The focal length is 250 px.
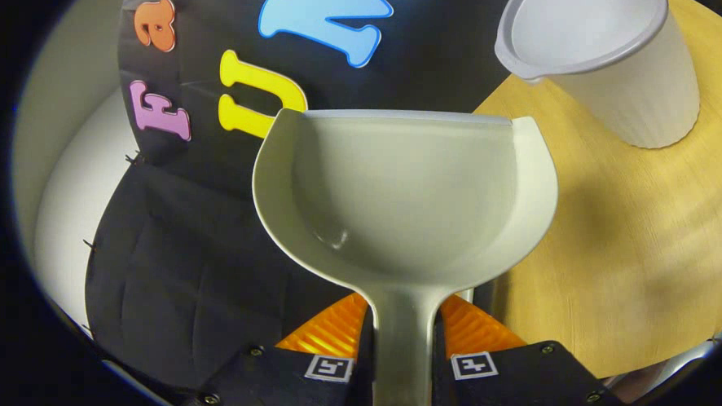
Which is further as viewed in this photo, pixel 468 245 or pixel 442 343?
pixel 468 245

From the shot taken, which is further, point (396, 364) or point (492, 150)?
point (492, 150)

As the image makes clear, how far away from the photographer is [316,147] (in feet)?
0.595

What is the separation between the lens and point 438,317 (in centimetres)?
10.2

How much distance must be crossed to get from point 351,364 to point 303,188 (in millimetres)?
138

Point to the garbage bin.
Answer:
(609, 47)

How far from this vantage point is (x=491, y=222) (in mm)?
148

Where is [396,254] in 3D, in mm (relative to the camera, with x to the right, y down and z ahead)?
(22, 38, 157)

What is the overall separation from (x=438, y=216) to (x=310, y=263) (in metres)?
0.088

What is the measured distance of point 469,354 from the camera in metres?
0.068

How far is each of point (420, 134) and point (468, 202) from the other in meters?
0.065

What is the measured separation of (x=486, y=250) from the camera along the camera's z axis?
0.466 feet

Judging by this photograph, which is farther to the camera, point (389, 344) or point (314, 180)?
point (314, 180)

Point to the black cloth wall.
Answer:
[200,266]

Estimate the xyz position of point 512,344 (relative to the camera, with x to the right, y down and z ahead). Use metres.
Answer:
(0.059, 0.070, 0.069)

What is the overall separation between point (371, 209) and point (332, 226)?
3.0cm

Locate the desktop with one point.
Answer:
(649, 241)

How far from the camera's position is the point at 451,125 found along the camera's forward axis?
162mm

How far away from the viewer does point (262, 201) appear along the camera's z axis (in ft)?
0.483

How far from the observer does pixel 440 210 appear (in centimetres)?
15.8
